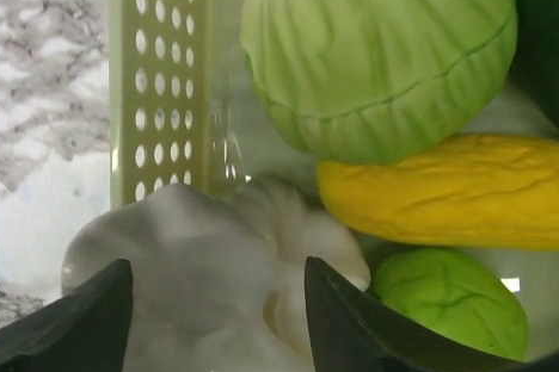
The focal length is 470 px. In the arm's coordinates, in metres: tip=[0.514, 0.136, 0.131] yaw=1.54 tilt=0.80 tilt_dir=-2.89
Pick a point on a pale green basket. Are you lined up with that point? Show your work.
Pale green basket: at (190, 123)
Where the gripper would land, going straight down: (233, 256)
Offset right in the image: about -0.041 m
Offset up in the image: about 0.051 m
Image right, in the arm's axes = (cos(yaw), sin(yaw)) = (cos(1.54), sin(1.54)) = (0.031, 1.000)
Image up, in the arm's axes = (-sin(yaw), cos(yaw)) = (-1.000, 0.031)
Move = offset right * image right + offset up * image up = -0.041 * (0.031, 1.000) + 0.051 * (-1.000, 0.031) = (-0.052, -0.039) m
New position = tip + move = (0.514, 0.136) + (-0.052, -0.039) = (0.462, 0.097) m
Distance to move = sqrt((-0.052)^2 + (-0.039)^2) = 0.065 m
Lined up (within 0.02 m)? 0.065 >= 0.02, so no
